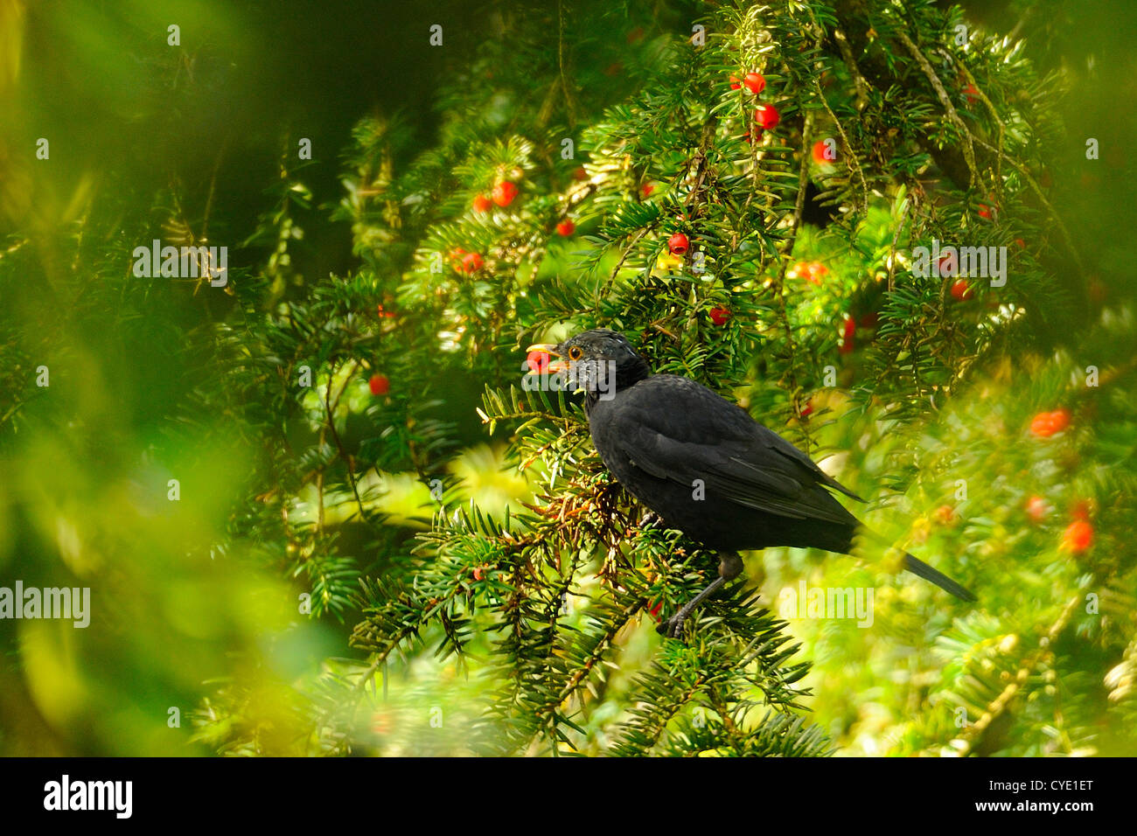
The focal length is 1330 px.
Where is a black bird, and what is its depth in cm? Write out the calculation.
Position in the image: (705, 464)
Opposite edges: (531, 348), (974, 597)
Apparent span = √((974 - 531)² + (597 - 348)²) = 508 px
True span ≈ 24.0 cm
Distance from the camera = focal length × true span / apparent span = 1330 × 24.0 / 508 = 62.8 cm
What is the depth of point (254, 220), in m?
0.680
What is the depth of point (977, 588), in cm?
62.3
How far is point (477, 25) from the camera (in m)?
0.730
